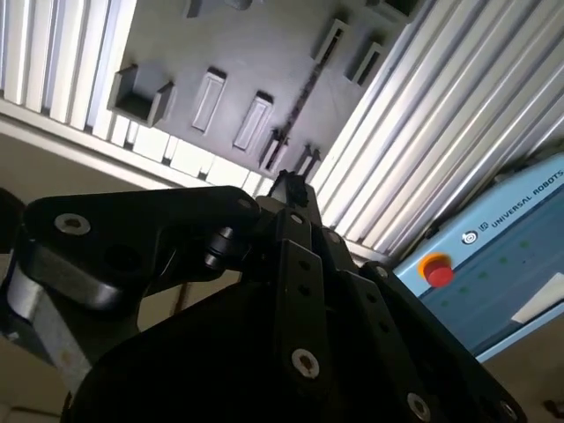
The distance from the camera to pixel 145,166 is 14 inches.
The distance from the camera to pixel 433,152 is 14 inches.
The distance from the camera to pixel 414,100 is 13 inches.
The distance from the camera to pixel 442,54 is 12 inches.
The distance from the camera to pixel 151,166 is 14 inches.
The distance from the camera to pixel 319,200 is 15 inches.
